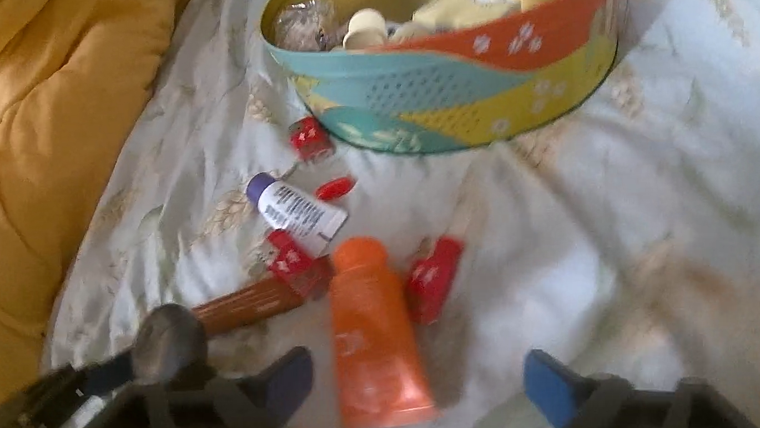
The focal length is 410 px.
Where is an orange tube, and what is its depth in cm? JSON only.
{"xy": [381, 382], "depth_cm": 18.0}
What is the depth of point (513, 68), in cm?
19.9
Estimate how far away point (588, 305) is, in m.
0.179
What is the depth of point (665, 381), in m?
0.150
